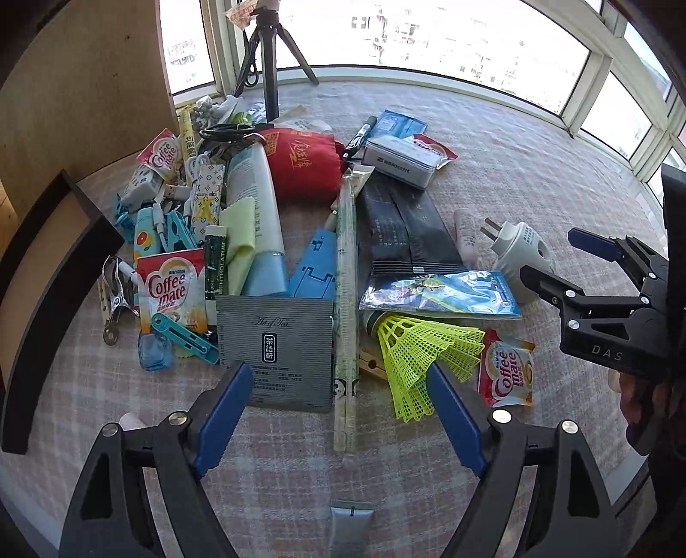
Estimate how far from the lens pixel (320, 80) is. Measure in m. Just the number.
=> 0.374
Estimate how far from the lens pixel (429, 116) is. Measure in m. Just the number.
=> 0.332
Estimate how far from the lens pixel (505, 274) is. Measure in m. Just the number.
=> 0.180
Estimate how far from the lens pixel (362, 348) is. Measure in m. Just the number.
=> 0.169
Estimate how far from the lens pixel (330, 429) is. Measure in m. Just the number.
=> 0.155
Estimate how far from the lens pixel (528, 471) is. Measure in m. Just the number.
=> 0.135
